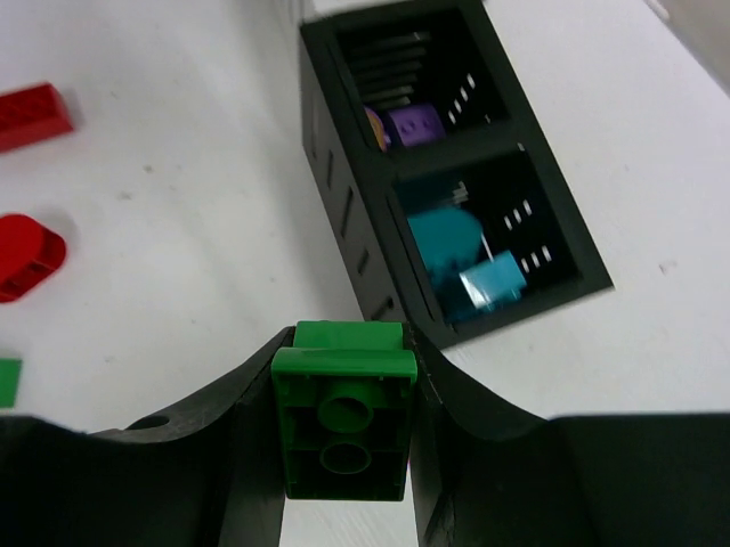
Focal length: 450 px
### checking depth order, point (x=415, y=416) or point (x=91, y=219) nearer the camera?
point (x=415, y=416)

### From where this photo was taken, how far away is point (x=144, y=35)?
about 0.369 metres

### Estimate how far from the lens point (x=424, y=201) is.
about 0.272 metres

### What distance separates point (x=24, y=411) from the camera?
about 0.295 metres

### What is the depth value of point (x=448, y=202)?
about 0.291 metres

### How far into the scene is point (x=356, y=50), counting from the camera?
about 0.259 metres

